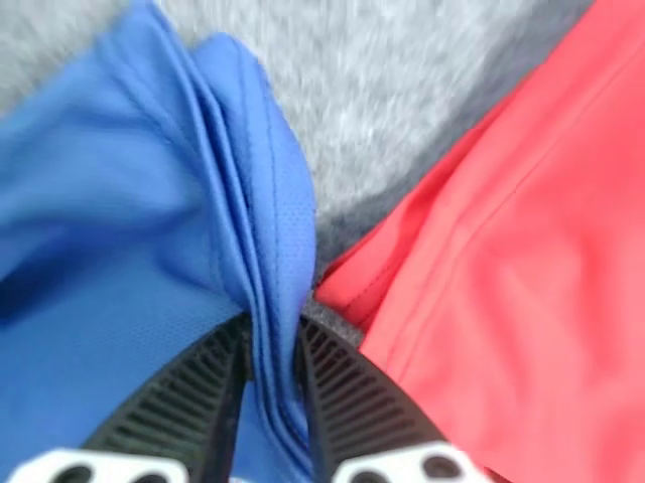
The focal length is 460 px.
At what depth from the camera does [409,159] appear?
15.3 centimetres

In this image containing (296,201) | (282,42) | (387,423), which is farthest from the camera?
(282,42)

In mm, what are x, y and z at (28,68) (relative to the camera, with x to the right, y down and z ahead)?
(-92, -54, 147)

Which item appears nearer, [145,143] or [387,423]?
[387,423]

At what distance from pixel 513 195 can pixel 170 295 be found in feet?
0.355

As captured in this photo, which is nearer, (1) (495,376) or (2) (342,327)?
(1) (495,376)

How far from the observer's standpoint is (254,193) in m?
0.121

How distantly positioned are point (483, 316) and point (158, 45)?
0.402 ft

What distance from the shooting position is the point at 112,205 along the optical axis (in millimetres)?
133

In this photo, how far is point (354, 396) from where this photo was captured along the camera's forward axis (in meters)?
0.094

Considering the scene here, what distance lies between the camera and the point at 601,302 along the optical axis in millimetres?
142

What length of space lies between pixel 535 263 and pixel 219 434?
0.350ft

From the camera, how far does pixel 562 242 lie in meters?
0.144

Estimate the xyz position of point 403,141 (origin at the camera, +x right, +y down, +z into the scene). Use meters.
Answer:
(0.029, -0.031, 0.151)

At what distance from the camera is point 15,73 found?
147mm

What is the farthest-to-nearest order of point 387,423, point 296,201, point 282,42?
point 282,42, point 296,201, point 387,423

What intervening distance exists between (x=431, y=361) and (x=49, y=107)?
13.2 centimetres

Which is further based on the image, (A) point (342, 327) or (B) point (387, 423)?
(A) point (342, 327)

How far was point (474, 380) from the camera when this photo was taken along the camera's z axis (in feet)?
0.449

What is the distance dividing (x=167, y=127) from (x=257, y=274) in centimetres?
5.1

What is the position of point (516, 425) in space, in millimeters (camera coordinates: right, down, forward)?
(60, 57, 138)

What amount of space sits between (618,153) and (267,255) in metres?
0.112

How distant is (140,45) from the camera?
0.420ft
